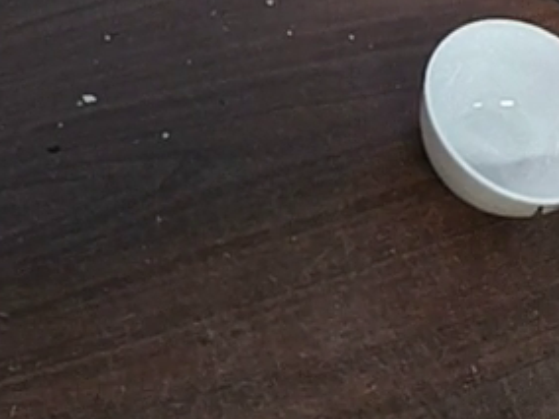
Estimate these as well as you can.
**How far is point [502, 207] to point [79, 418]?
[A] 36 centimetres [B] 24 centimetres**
B

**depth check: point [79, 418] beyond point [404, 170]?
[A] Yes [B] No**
B

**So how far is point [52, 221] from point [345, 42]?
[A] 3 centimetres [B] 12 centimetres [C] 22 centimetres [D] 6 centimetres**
C

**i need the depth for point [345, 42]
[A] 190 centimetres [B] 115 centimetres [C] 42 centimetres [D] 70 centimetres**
C

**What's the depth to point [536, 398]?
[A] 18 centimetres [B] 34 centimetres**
B

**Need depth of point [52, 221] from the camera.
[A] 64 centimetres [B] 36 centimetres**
B

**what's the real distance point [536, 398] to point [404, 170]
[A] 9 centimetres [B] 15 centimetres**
B

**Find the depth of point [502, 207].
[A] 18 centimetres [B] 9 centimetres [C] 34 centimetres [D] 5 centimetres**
C

